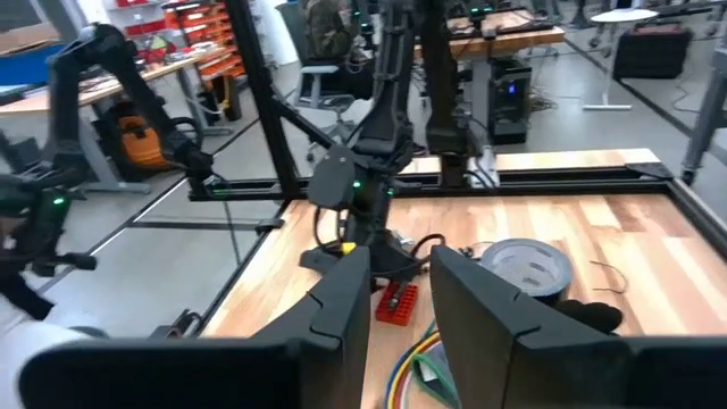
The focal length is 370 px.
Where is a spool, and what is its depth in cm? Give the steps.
Pixel: (528, 263)
Opposite edges: (495, 243), (568, 287)
Apparent size = √((568 − 495)² + (287 − 243)²) = 85 px
Real size ≈ 10.4 cm
Distance from the camera = focal length × real size / apparent size = 370 × 10.4 / 85 = 45.3 cm
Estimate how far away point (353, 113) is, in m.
3.245
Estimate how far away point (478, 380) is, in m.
0.072
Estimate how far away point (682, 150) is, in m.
2.236
